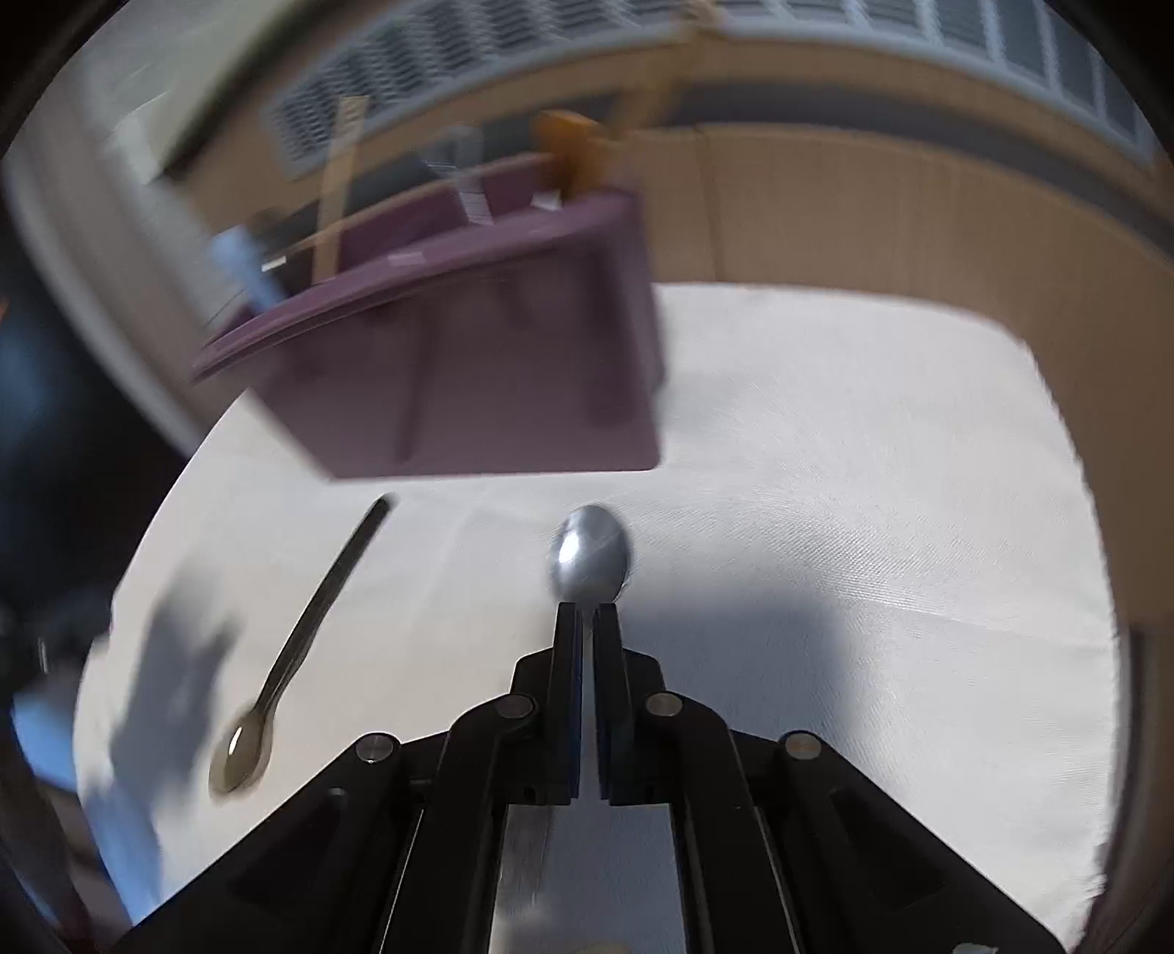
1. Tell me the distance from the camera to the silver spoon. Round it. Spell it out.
Fourteen centimetres
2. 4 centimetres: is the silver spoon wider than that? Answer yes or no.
No
